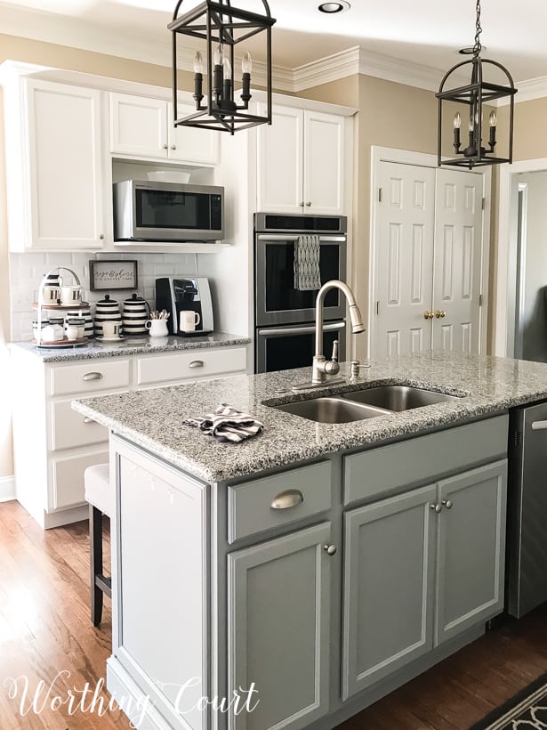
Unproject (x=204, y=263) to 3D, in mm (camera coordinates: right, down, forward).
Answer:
(-462, -673, 4570)

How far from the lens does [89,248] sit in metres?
3.80

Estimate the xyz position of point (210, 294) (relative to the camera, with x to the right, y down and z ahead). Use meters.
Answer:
(-0.41, -0.45, 4.41)

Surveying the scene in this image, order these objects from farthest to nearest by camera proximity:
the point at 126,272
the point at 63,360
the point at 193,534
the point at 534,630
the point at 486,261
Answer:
1. the point at 486,261
2. the point at 126,272
3. the point at 63,360
4. the point at 534,630
5. the point at 193,534

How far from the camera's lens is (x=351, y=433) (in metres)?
1.93

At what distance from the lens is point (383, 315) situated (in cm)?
485

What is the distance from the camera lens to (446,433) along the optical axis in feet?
7.33

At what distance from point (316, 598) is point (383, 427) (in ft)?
1.69

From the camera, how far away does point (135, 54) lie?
4199 millimetres

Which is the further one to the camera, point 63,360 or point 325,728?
point 63,360

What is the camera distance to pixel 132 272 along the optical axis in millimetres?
4344

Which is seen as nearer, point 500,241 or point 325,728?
point 325,728

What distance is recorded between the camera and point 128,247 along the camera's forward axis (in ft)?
12.9

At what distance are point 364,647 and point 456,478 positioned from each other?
626mm

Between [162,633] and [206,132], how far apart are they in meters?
3.12

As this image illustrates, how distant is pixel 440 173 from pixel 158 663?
4167 mm

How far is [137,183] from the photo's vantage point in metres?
3.78

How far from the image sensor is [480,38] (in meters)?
4.21

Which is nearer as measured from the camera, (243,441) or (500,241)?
(243,441)

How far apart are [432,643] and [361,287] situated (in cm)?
283

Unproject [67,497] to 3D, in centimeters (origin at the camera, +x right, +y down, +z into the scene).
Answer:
(-109, 70, 363)

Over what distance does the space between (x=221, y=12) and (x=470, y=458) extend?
158cm

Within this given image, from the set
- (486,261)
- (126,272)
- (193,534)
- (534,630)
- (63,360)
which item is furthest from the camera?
(486,261)
